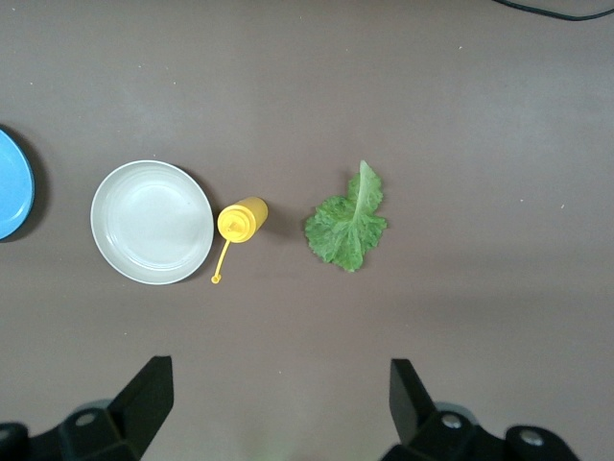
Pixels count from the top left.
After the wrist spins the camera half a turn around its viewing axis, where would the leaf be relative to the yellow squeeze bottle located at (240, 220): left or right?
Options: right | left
left
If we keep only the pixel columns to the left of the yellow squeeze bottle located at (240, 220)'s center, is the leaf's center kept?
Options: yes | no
no
